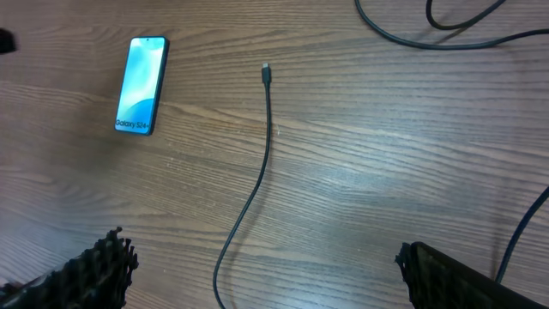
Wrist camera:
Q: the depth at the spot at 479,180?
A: 0.288 m
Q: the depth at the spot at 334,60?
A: 0.351 m
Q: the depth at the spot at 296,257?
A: 0.343 m
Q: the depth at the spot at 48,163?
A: 0.510 m
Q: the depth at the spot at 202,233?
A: 0.388 m
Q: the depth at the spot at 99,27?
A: 0.500 m
